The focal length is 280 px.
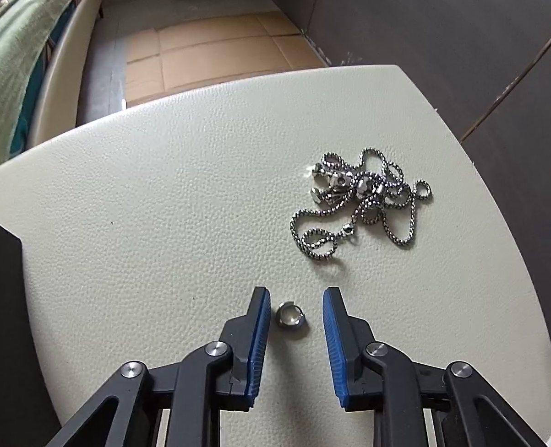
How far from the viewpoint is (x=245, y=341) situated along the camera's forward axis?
84mm

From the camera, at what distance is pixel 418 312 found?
131 millimetres

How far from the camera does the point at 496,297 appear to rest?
0.447 feet

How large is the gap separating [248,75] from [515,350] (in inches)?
35.84

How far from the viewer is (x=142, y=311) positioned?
118 mm

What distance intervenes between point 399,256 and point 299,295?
0.06 metres

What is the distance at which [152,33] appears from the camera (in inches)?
34.06

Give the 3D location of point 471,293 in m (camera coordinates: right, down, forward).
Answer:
(0.117, 0.043, 0.137)

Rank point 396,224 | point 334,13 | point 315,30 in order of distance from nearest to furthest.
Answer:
point 396,224 → point 334,13 → point 315,30

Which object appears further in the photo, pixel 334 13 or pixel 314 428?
pixel 334 13

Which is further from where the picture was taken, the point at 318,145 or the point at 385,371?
the point at 318,145

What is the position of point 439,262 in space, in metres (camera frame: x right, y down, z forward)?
(0.095, 0.023, 0.143)

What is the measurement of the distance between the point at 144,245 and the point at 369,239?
11.6cm

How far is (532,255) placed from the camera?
15.05 inches

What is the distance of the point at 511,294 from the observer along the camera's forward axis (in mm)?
137

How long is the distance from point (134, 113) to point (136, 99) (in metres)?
0.72

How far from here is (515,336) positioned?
12.6 centimetres

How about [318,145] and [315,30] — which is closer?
[318,145]

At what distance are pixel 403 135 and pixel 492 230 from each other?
0.09 metres

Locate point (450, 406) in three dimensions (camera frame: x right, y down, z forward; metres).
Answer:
(0.049, 0.053, 0.056)

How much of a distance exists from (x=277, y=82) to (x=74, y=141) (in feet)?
0.48

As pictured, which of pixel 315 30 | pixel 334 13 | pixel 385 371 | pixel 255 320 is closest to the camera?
pixel 385 371

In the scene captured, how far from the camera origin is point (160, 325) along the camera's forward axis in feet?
0.38
